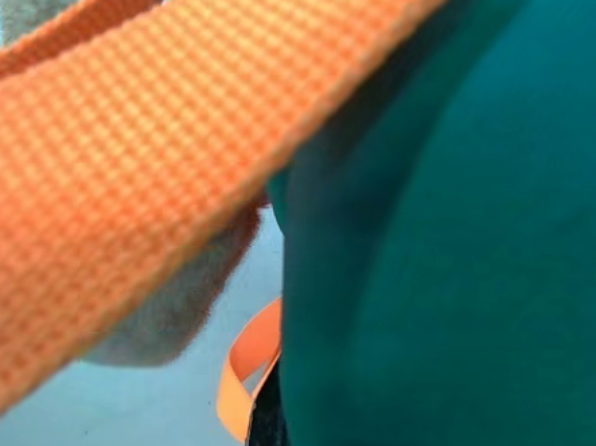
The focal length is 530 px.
<question>Point (285,54) — depth? Answer in a sentence.</question>
<answer>Point (285,54) has a depth from the camera of 40 millimetres.</answer>
<question>What is the distance between the camera and point (119,225)? Answer in a sentence.</question>
<answer>The image puts point (119,225) at a depth of 39 millimetres.</answer>
<question>Are the camera and the orange straps located at (148,132) separated by more than 21 millimetres? True or false?</question>
<answer>true</answer>
<question>Depth reading at point (365,23)? Answer in a sentence.</question>
<answer>In camera coordinates, point (365,23) has a depth of 39 millimetres.</answer>
<question>Need depth of point (363,22) from the camera. Answer in a sentence.</question>
<answer>The distance between the lens and point (363,22) is 39 millimetres.</answer>
<question>distance camera point (263,145)
Answer in a sentence.</question>
<answer>Point (263,145) lies at roughly 39 millimetres from the camera.</answer>
<question>What's the z-distance of point (264,34) from the camera? Answer in a sentence.</question>
<answer>Looking through the camera, point (264,34) is about 41 millimetres away.</answer>
